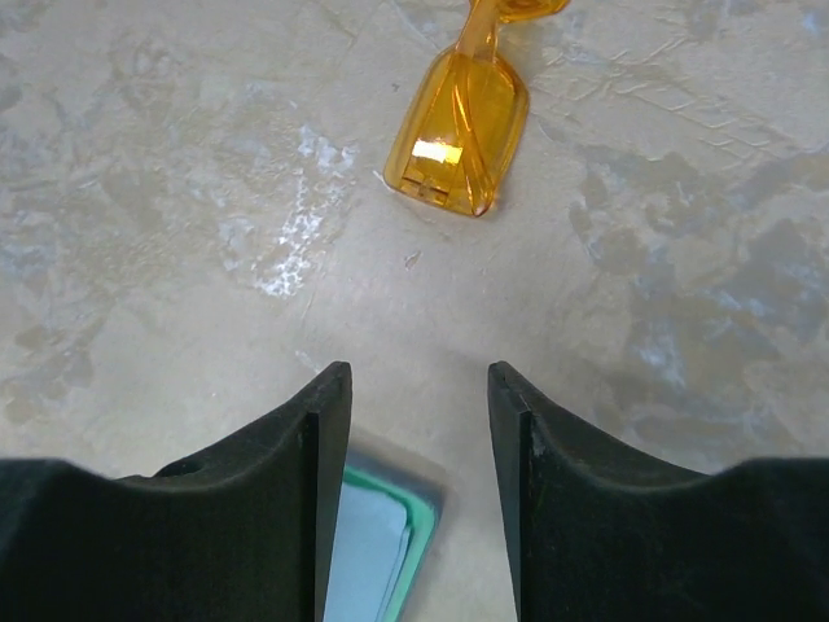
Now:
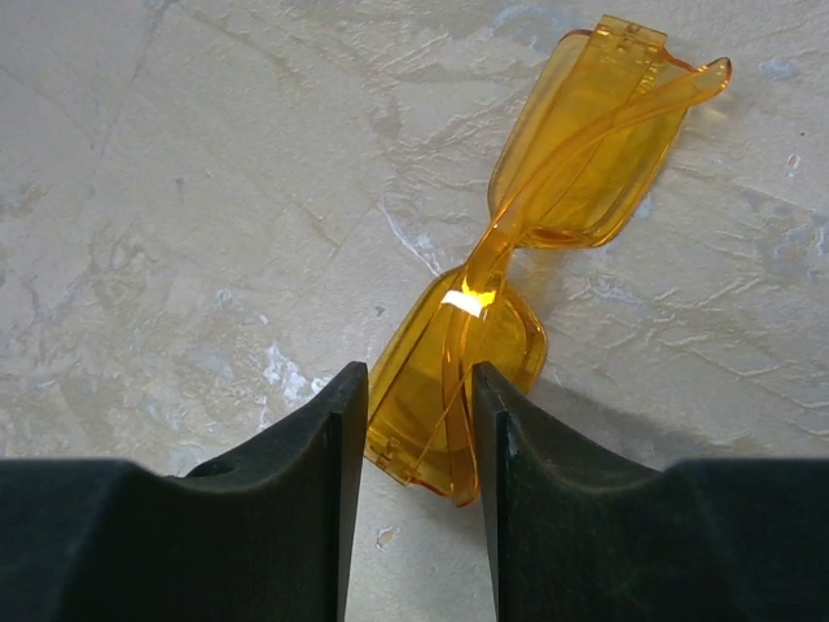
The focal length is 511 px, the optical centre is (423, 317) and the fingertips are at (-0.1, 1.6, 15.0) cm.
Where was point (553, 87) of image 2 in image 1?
out of view
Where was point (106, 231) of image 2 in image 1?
[125, 38]
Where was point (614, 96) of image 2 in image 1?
out of view
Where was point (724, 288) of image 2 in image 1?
[660, 47]
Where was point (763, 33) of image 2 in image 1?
out of view
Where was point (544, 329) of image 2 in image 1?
[528, 90]
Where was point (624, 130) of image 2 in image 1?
out of view
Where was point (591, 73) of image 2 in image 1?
out of view
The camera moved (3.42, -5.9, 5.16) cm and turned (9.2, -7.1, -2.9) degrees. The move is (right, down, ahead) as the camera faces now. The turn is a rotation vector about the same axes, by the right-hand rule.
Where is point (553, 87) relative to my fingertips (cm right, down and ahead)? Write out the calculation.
Match in image 1: out of view, so can't triangulate
Depth by eye ≈ 15.9 cm
Right of the camera = (x − centre x) × depth ÷ focal length = (553 − 423) × 15.9 ÷ 511 = 4.0 cm
Down from the camera = (y − centre y) × depth ÷ focal length = (87 − 317) × 15.9 ÷ 511 = -7.2 cm
Offset = (right, down, depth) − fingertips = (4.0, -7.2, 15.9) − (-0.1, 1.6, 15.0) = (4.1, -8.8, 0.9) cm
Between the fingers? no
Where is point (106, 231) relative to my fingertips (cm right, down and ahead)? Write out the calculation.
Match in image 1: (125, 38)
Lens distortion: small
Without the rotation = (125, 38) rotated by (-9.2, 7.1, 2.9) degrees = (232, 138)
Disparity in x = 232 − 106 = 126 px
Pixels from centre = 232 − 423 = -191 px
Depth = (focal length × move right − pixels from centre × move ahead) ÷ disparity = (511 × 3.42 − (-191) × 5.16) ÷ 126 = (1747.62 − (-985.56)) ÷ 126 = 2733.18 ÷ 126 = 21.7 cm
Right of the camera = (x − centre x) × depth ÷ focal length = (106 − 423) × 21.7 ÷ 511 = -13.5 cm
Down from the camera = (y − centre y) × depth ÷ focal length = (231 − 317) × 21.7 ÷ 511 = -3.7 cm
Offset = (right, down, depth) − fingertips = (-13.5, -3.7, 21.7) − (-0.1, 1.6, 15.0) = (-13.4, -5.3, 6.7) cm
Between the fingers? no
